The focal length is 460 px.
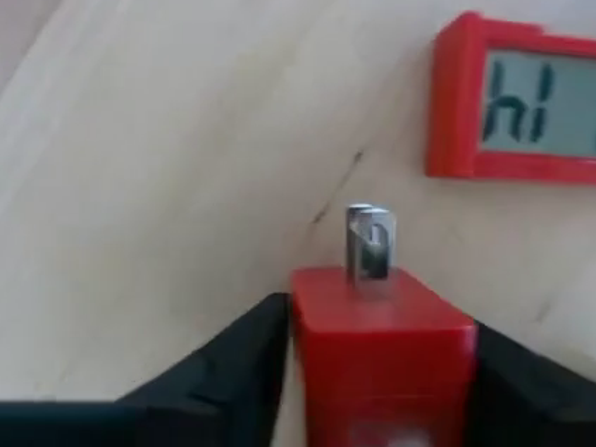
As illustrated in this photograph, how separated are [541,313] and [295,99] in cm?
8.4

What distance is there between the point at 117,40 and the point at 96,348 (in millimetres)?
71

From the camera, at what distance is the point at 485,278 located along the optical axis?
0.115 m

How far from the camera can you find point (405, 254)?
0.371ft

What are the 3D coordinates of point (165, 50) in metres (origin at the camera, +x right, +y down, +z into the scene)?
(-0.030, -0.039, 0.104)

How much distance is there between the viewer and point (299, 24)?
0.105m

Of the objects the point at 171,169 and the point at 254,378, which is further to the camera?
the point at 171,169

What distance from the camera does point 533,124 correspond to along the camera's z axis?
3.95 inches

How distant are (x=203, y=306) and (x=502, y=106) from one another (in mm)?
82

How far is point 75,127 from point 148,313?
0.150 ft

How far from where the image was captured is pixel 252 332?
0.082 m

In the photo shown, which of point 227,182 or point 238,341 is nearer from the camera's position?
point 238,341

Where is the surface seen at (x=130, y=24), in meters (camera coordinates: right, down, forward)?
(-0.037, -0.044, 0.103)

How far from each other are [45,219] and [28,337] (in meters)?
0.029

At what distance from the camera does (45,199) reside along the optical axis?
105mm

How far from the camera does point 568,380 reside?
0.064 m

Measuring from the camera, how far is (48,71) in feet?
0.335

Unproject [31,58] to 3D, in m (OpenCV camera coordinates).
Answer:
(-0.058, -0.036, 0.102)

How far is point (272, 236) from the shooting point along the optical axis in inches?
4.33
